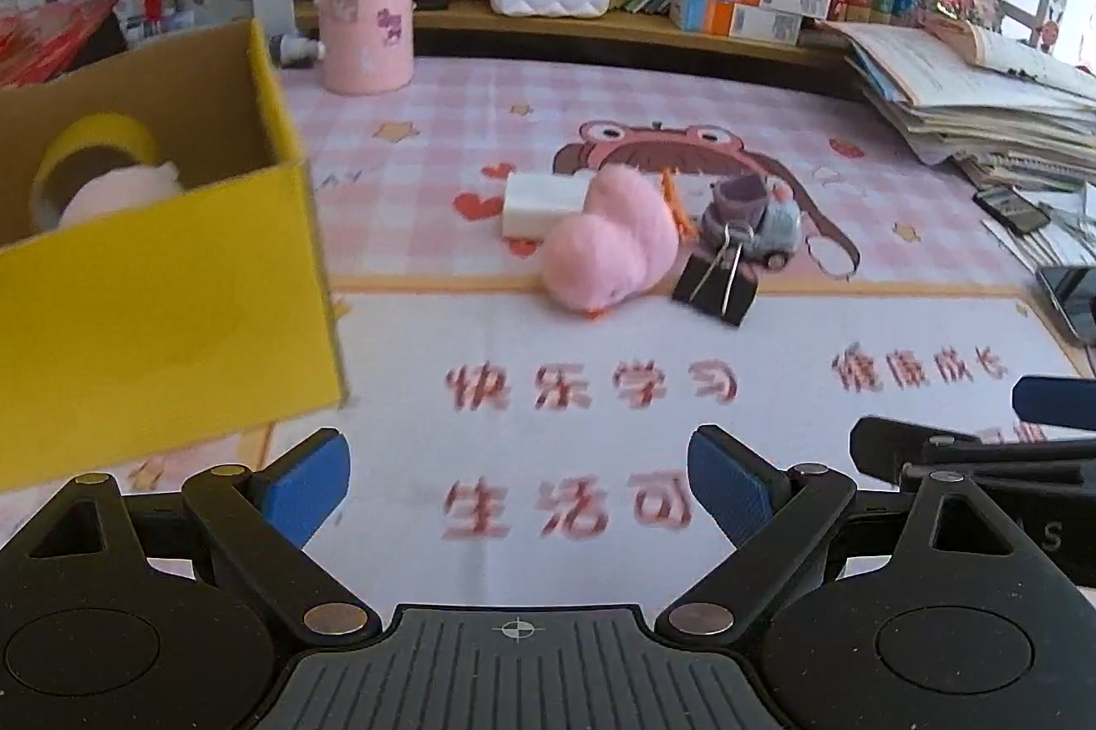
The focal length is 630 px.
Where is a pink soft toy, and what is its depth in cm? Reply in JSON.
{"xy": [609, 254], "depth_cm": 29.3}
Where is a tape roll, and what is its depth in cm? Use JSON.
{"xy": [98, 144], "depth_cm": 28.3}
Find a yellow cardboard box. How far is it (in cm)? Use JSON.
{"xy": [15, 359], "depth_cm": 16.9}
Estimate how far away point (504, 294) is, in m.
0.326
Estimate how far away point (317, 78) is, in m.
0.552
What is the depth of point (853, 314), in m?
0.332
